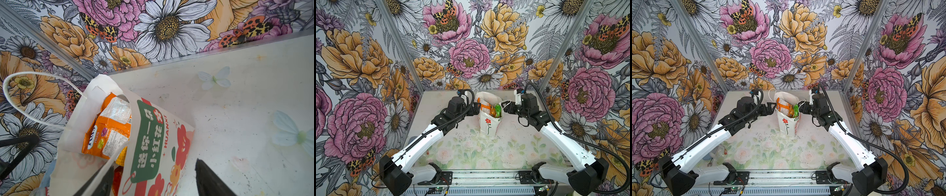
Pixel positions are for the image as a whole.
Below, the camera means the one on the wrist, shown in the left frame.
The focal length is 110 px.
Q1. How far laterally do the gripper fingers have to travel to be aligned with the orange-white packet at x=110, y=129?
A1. From here, 3.4 inches left.

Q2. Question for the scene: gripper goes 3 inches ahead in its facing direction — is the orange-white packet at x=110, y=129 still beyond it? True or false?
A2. True

